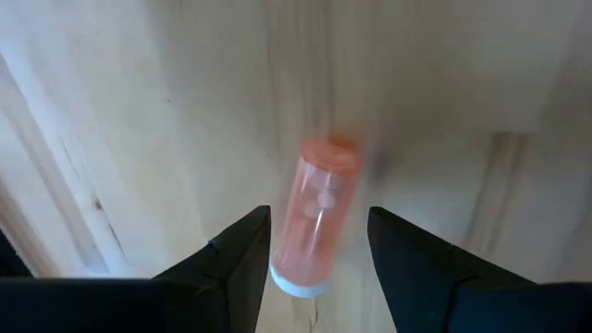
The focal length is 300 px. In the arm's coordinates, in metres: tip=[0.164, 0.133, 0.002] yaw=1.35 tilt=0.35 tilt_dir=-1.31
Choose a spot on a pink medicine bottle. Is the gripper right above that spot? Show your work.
Pink medicine bottle: pixel (329, 163)
Spot straight below the gripper: (325, 221)
Offset right in the picture ≈ -0.001 m
Offset up in the picture ≈ 0.021 m
Picture right, in the arm's axes = (cos(yaw), sin(yaw)) = (cos(1.35), sin(1.35)) = (0.219, 0.976)
Picture up, in the arm's axes = (-sin(yaw), cos(yaw)) = (-0.976, 0.219)
Move = offset right × picture right + offset up × picture up = -0.001 × (0.219, 0.976) + 0.021 × (-0.976, 0.219) = (-0.021, 0.004) m
Target = tip + move = (0.164, 0.133) + (-0.021, 0.004) = (0.143, 0.137) m
Distance to move = √((-0.021)² + 0.004²) = 0.021 m
Lined up (within 0.02 m)? 0.021 ≥ 0.02, so no
